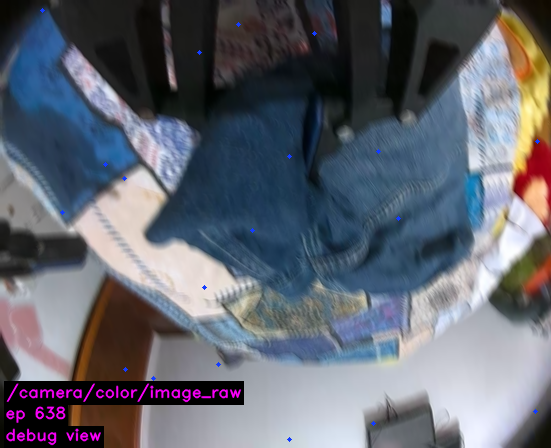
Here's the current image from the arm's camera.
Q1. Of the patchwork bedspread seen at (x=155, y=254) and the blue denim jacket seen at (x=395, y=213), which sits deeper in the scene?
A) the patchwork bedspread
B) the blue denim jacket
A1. A

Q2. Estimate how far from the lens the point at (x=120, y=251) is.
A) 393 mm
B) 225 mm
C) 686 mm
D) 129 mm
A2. B

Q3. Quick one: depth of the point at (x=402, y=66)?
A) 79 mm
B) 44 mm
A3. B

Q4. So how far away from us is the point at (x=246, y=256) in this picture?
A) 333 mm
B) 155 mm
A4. B

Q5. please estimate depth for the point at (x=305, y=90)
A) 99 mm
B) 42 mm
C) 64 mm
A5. C

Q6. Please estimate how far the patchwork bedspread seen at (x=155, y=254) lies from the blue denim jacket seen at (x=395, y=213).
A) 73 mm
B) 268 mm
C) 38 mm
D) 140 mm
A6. B

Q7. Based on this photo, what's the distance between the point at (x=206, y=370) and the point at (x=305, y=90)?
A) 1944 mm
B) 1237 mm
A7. A

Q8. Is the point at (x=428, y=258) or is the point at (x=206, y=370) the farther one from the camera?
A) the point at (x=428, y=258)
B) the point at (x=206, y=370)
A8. B

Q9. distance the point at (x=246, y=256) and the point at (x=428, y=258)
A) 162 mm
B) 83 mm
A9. A

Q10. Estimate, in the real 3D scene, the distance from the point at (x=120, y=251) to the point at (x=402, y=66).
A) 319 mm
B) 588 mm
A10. A

